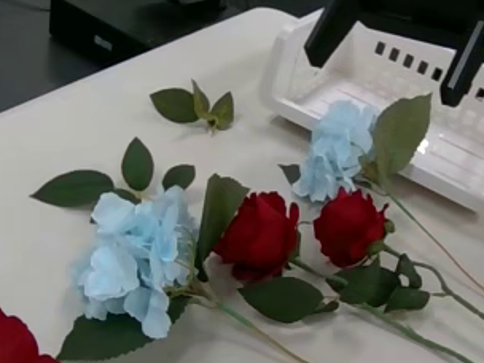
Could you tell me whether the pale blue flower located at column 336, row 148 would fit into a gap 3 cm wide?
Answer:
no
